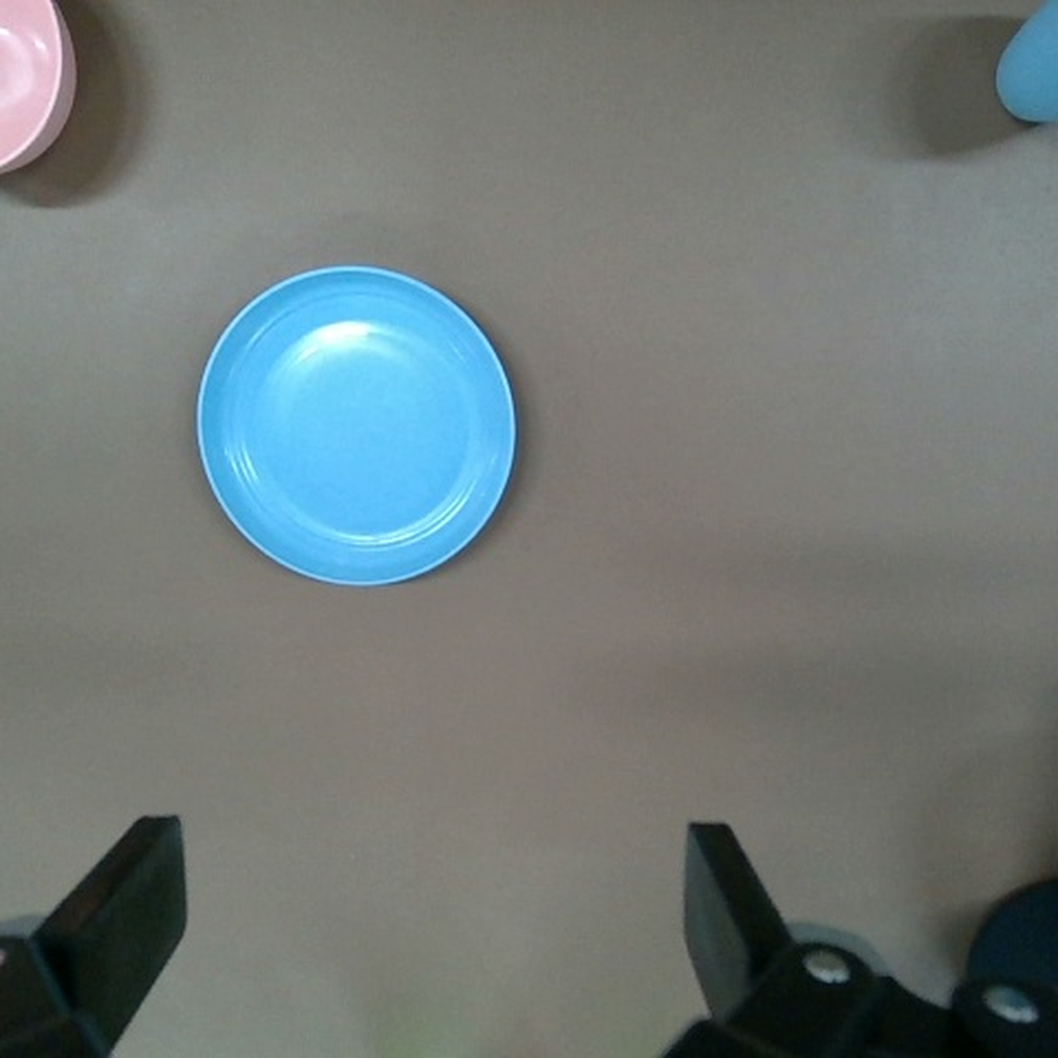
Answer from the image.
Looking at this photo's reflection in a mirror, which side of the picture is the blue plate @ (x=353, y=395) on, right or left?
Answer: Right.
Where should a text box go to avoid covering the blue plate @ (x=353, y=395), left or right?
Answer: Right.
